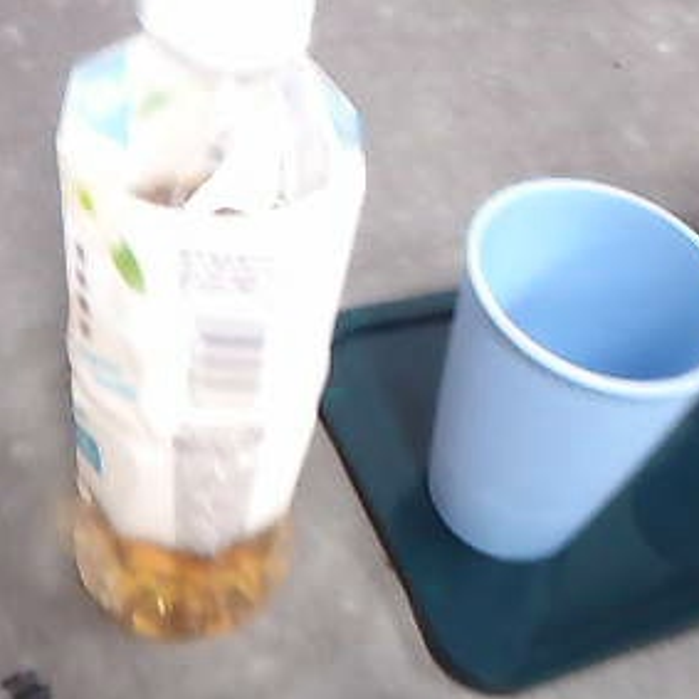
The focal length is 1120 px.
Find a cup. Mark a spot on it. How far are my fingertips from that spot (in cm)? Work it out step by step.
Where the fingertips would meet: pixel (478, 697), depth ≈ 12.3 cm
Cup: pixel (596, 317), depth ≈ 37.2 cm
Forward = object depth - fingertip depth = 37.2 - 12.3 = 24.9 cm
Right of the fingertips ≈ 4.1 cm
Down from the fingertips ≈ -6.7 cm
Distance = sqrt(forward^2 + right^2 + down^2) = sqrt(24.9^2 + 4.1^2 + (-6.7)^2) = 26.1 cm
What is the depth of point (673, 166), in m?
0.551
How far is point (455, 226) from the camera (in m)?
0.487
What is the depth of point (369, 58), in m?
0.544
